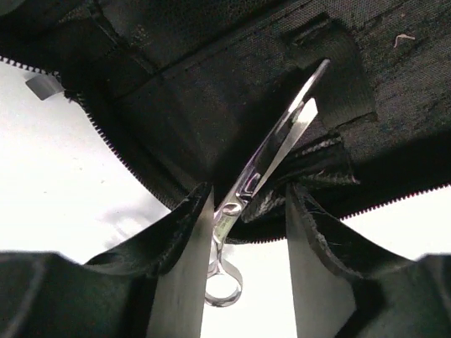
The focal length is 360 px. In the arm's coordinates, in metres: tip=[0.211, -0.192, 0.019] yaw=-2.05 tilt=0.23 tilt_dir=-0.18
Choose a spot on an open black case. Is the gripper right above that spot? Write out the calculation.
Open black case: pixel (416, 54)
Spot straight below the gripper: (250, 192)
Error right in the picture ≈ 0.050 m
Error up in the picture ≈ 0.062 m
Picture right, in the arm's axes = (cos(yaw), sin(yaw)) = (cos(-2.05), sin(-2.05)) = (-0.461, -0.887)
Picture up, in the arm's axes = (-sin(yaw), cos(yaw)) = (0.887, -0.461)
Move = error right · picture right + error up · picture up = 0.050 · (-0.461, -0.887) + 0.062 · (0.887, -0.461) = (0.032, -0.073) m
Goal = tip + move = (0.211, -0.192) + (0.032, -0.073) = (0.243, -0.265) m
Distance to move = √(0.032² + (-0.073)²) = 0.080 m
Lined up (within 0.02 m)? 0.080 ≥ 0.02, so no
